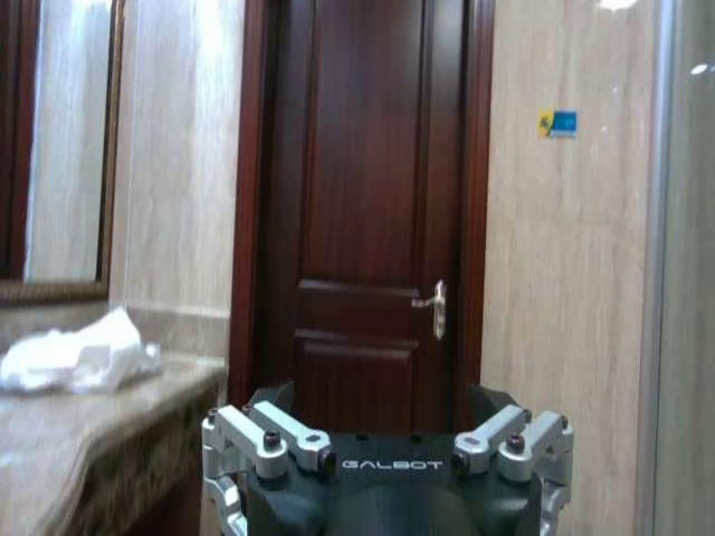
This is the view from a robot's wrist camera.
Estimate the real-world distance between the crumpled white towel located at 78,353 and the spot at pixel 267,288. Roughly 0.55 m.
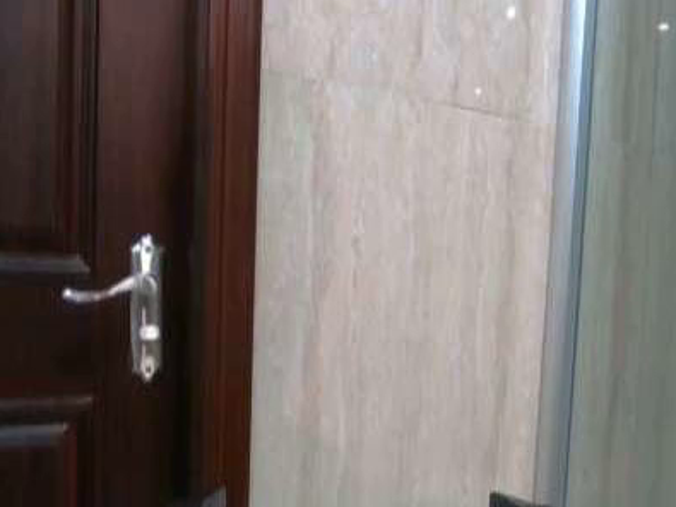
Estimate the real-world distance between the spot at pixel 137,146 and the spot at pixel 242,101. Roughly 0.16 m.
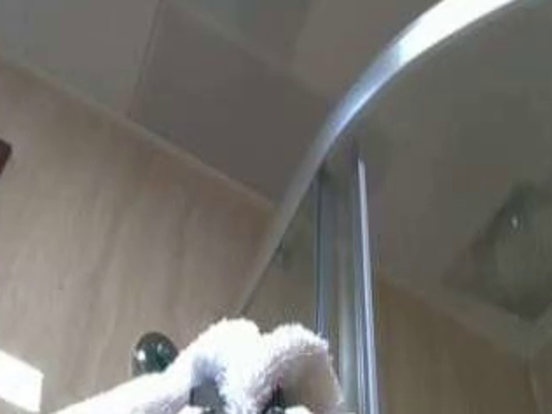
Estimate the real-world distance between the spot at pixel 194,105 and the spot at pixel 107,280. Roughly 0.39 m.
